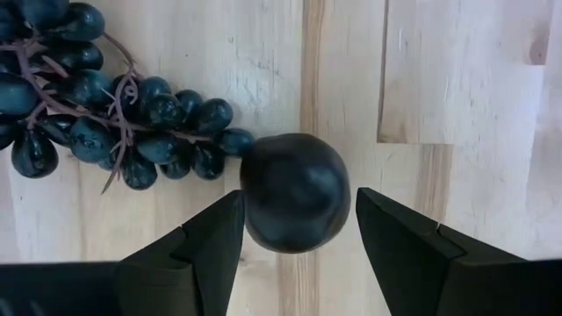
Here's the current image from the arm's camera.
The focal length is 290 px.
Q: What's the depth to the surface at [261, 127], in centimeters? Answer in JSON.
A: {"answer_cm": 16.3}
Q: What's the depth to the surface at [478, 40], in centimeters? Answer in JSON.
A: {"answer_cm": 15.1}
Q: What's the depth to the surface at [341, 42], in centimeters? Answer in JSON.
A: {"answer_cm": 15.4}
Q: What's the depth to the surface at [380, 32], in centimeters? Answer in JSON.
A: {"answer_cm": 15.2}
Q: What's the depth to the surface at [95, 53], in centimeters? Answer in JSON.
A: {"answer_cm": 14.3}
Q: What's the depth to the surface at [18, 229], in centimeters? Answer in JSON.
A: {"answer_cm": 17.9}
